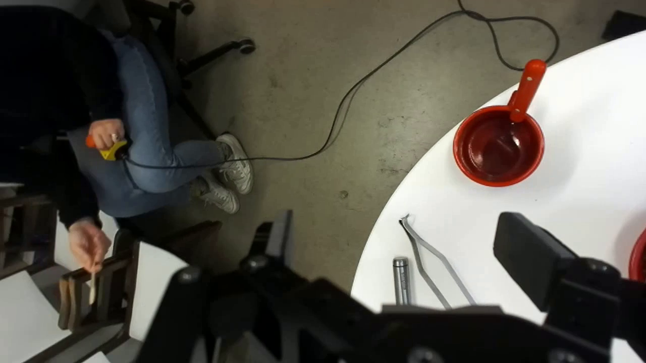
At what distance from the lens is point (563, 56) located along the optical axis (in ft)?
3.518

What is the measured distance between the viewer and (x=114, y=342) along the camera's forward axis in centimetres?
146.8

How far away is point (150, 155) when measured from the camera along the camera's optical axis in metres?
1.244

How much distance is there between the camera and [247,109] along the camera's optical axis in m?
1.665

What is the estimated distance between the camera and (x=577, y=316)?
87 mm

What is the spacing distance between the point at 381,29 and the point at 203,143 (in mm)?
826

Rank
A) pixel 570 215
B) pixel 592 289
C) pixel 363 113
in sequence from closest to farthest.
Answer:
pixel 592 289
pixel 570 215
pixel 363 113

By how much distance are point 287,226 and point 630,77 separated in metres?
0.485

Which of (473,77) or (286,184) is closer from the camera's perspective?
(473,77)

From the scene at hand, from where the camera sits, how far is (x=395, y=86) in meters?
1.324

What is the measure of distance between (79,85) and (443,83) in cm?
111.4

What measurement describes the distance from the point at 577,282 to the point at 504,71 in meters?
1.214

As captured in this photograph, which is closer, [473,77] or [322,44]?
[473,77]

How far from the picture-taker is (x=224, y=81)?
1719 mm

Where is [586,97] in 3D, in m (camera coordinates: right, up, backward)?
(0.317, 0.102, -0.445)

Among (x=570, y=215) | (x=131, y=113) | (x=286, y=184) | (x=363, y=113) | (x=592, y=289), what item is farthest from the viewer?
(x=286, y=184)

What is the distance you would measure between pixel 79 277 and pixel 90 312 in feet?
0.651

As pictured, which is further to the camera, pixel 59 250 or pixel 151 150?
pixel 59 250

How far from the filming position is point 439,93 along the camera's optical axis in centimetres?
124.8

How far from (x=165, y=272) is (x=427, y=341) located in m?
1.387

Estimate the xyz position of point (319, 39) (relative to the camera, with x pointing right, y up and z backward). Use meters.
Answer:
(-0.013, 0.564, -1.468)

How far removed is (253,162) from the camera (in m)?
1.657

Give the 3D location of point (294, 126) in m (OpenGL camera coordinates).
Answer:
(-0.114, 0.230, -1.542)
